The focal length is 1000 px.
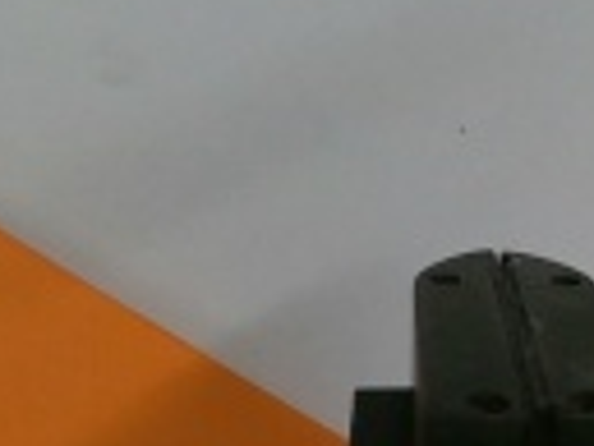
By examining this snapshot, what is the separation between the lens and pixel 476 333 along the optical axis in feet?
0.29

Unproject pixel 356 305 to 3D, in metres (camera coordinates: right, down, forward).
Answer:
(0.009, 0.012, 0.146)

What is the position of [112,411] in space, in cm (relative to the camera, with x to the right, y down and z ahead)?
(-2.2, 2.4, 12.6)

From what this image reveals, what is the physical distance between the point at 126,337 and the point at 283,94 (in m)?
0.05

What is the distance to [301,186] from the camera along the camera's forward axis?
0.505 ft

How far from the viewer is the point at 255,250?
148mm

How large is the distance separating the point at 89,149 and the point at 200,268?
2.5 centimetres

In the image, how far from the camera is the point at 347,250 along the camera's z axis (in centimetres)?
14.9

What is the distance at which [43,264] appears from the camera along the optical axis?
0.441 feet

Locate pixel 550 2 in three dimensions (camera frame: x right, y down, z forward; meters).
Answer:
(0.044, -0.038, 0.173)

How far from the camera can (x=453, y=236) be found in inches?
5.96

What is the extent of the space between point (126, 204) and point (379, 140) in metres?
0.04

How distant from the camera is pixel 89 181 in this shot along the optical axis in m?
0.15

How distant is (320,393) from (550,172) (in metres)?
0.05

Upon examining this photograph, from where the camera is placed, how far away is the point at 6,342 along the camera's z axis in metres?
0.13

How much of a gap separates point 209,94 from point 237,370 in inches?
1.77

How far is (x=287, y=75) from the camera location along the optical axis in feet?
0.53

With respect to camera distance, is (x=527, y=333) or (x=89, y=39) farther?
(x=89, y=39)
